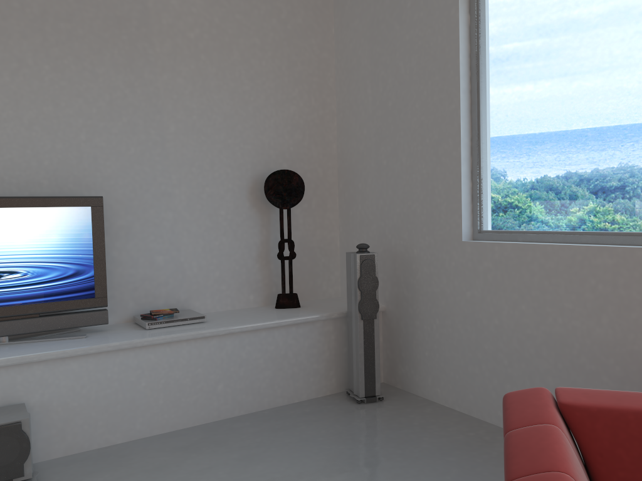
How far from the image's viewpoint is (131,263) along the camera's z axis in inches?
161

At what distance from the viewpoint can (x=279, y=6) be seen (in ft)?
15.4

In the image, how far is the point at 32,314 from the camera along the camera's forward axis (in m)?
3.54

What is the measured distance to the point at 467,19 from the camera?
3.78 meters

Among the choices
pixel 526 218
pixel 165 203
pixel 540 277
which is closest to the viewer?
pixel 540 277

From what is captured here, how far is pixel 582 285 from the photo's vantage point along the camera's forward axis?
3075 millimetres

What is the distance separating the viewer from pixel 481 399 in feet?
12.2

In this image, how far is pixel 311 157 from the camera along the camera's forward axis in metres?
4.90

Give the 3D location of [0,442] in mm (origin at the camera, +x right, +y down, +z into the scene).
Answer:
(-1640, 1034, 2843)

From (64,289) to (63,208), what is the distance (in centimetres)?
53

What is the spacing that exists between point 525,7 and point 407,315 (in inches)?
90.3

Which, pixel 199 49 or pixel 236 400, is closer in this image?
pixel 236 400

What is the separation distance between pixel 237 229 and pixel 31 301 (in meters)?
1.61

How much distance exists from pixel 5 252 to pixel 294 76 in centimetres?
265

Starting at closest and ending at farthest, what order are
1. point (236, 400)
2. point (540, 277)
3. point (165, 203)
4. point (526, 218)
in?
point (540, 277)
point (526, 218)
point (236, 400)
point (165, 203)

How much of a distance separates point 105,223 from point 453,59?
270cm

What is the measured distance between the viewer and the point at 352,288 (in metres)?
4.15

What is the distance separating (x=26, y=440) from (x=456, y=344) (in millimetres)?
2698

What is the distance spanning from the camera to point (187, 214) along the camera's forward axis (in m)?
4.31

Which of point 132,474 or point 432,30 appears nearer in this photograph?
point 132,474

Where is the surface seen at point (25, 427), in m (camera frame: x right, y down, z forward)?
(-1.55, 0.98, 2.92)

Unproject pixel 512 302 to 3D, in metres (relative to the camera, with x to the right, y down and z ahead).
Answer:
(1.20, 0.39, 3.48)
